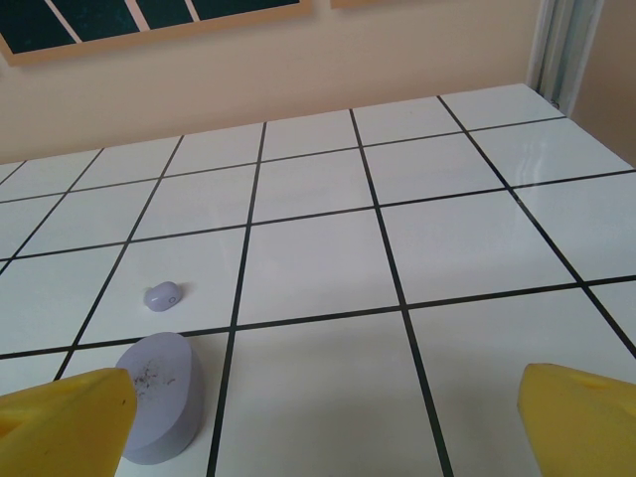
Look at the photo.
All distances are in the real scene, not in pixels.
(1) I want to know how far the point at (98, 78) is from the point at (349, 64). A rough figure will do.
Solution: My estimate is 28 cm.
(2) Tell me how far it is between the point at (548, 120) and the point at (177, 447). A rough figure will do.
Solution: Somewhere around 40 cm.
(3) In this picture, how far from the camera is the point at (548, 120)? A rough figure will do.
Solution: Somewhere near 36 cm.
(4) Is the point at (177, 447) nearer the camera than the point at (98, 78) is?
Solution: Yes.
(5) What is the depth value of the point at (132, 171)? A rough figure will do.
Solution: Its depth is about 41 cm.
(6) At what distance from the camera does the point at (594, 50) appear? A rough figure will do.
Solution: Looks like 40 cm.
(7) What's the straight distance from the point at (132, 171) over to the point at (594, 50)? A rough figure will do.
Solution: Looks like 49 cm.
